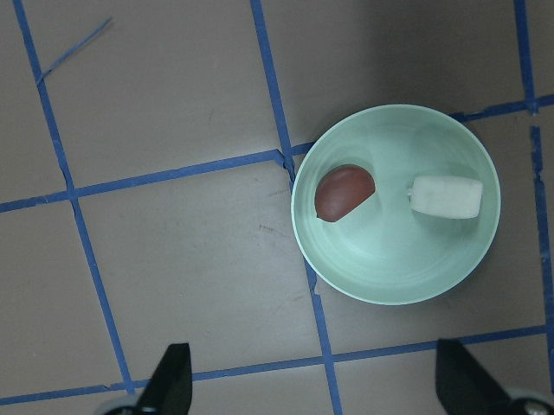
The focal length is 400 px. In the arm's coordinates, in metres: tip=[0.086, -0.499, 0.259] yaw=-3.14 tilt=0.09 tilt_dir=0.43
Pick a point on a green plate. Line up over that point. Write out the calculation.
Green plate: at (387, 254)
Going straight down, the gripper lands at: (313, 227)
Gap right in the image ≈ 0.077 m
Gap up in the image ≈ -0.032 m
Image right, in the arm's axes = (cos(yaw), sin(yaw)) = (cos(-3.14), sin(-3.14)) = (-1.000, -0.002)
Image up, in the arm's axes = (-sin(yaw), cos(yaw)) = (0.002, -1.000)
Move = gap right · image right + gap up · image up = 0.077 · (-1.000, -0.002) + (-0.032) · (0.002, -1.000) = (-0.077, 0.032) m
Target = tip + move = (0.086, -0.499) + (-0.077, 0.032) = (0.009, -0.467) m
Distance to move = √((-0.077)² + 0.032²) = 0.083 m
Already lined up (within 0.02 m)? 0.083 ≥ 0.02, so no
